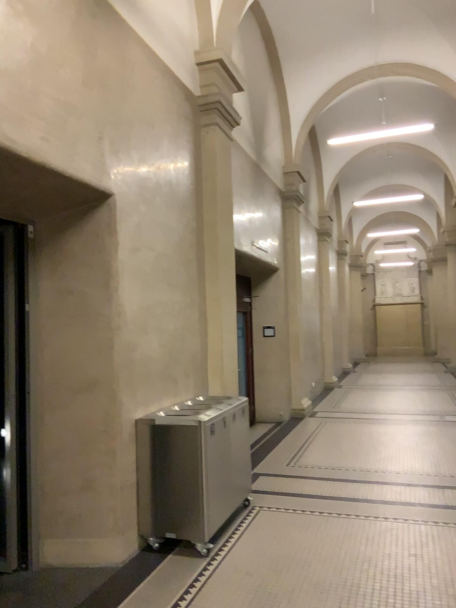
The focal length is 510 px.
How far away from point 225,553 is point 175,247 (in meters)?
2.69

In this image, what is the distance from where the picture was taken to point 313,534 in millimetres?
3988

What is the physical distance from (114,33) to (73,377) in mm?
2697

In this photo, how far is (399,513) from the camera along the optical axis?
14.3 ft

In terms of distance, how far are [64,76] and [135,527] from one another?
3.26 m

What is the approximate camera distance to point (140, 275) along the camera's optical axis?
4168mm

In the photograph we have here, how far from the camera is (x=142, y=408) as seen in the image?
4145mm

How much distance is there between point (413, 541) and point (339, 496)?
0.98m

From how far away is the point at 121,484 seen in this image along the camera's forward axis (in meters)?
3.82

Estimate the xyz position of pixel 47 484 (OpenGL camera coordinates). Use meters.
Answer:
(-1.32, -1.38, -3.72)

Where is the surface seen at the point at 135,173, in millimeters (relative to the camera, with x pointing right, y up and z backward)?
(-759, 1027, -4188)

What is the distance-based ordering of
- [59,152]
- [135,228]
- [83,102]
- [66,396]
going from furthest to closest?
[135,228] > [66,396] > [83,102] > [59,152]

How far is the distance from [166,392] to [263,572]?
1.71 m

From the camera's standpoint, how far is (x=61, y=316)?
3781mm

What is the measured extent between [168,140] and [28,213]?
5.63ft

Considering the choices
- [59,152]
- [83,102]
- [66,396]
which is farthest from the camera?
[66,396]

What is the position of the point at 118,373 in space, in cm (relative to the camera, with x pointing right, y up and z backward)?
(-83, -58, -387)

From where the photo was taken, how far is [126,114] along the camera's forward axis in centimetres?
407

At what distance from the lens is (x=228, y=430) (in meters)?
4.40

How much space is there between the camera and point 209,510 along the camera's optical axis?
12.6 ft

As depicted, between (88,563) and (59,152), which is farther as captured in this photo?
(88,563)

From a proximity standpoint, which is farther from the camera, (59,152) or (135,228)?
(135,228)
